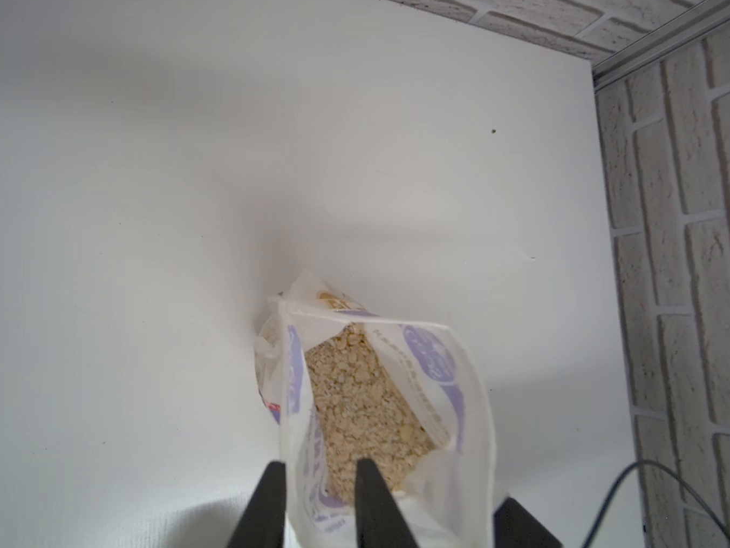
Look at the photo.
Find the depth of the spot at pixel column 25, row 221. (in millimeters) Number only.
249
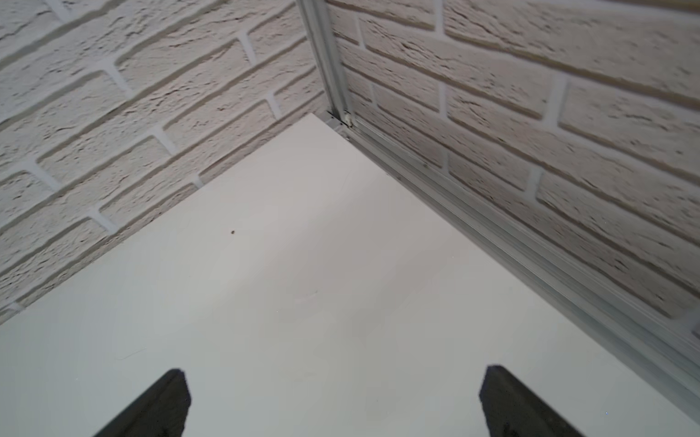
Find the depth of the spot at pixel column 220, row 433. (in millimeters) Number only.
288
